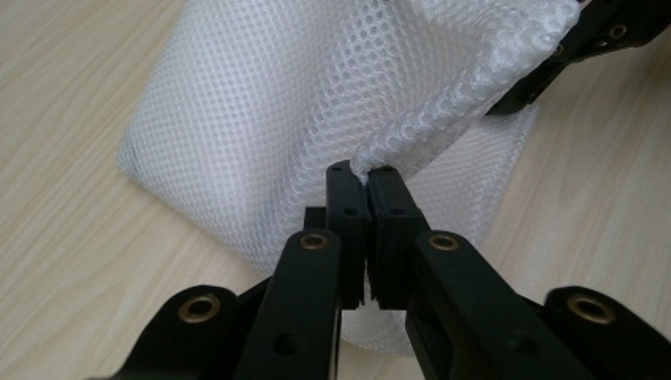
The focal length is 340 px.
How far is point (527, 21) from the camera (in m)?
0.080
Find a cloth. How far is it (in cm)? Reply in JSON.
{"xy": [299, 84], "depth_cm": 15.0}
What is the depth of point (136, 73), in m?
0.235
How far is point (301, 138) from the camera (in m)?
0.139
